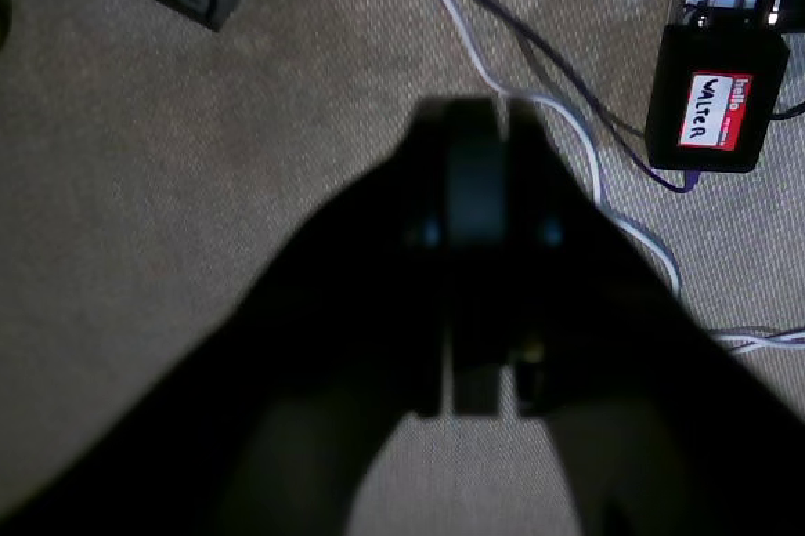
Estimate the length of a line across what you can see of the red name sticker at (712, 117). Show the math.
Actual span ≈ 7.2 cm
Endpoints: (706, 147), (722, 75)
Span in the image = √((722 − 706)² + (147 − 75)²) = 74 px
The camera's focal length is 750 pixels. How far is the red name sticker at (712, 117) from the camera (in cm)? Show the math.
Depth = focal length × actual span ÷ span in the image = 750 × 7.2 ÷ 74 = 73.0 cm
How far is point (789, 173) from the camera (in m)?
0.811
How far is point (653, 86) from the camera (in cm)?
74.1
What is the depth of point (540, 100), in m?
0.774
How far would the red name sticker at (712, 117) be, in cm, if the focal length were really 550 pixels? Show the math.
Depth = focal length × actual span ÷ span in the image = 550 × 7.2 ÷ 74 = 53.5 cm
